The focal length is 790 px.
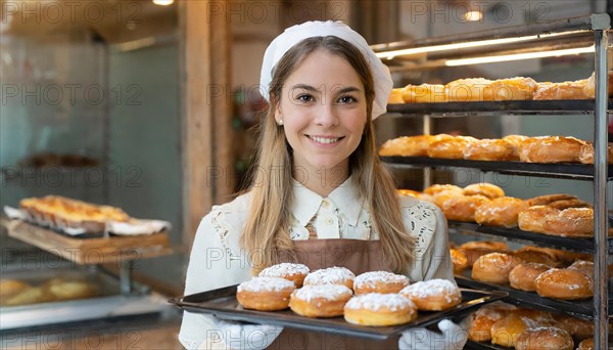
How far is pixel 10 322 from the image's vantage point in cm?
398

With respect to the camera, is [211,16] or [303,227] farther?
[211,16]

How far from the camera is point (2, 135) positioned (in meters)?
5.33

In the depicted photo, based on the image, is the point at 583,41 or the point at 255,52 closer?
the point at 583,41

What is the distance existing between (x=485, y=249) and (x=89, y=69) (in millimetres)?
3701

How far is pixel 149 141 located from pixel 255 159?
3631mm

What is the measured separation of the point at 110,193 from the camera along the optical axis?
6.22 m

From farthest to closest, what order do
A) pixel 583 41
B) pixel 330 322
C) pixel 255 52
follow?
pixel 255 52, pixel 583 41, pixel 330 322

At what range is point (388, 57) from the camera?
341 centimetres

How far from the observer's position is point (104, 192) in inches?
244

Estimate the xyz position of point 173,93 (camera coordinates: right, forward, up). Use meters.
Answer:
(-0.99, 5.89, 0.60)

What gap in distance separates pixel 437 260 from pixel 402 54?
3.92 ft

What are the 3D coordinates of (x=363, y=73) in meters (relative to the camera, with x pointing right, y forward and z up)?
(0.17, 2.32, 0.30)

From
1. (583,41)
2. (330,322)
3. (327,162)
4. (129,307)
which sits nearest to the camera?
(330,322)

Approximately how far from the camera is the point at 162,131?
6.03 meters

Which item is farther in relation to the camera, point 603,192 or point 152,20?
point 152,20

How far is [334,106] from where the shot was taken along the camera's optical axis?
2215mm

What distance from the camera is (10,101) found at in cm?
538

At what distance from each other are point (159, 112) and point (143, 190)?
25.2 inches

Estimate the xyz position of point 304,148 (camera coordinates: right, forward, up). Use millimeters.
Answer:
(-4, 2236, 73)

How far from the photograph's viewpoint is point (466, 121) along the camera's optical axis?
413 cm

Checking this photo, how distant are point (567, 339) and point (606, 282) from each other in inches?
16.7

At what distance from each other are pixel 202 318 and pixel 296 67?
2.52ft
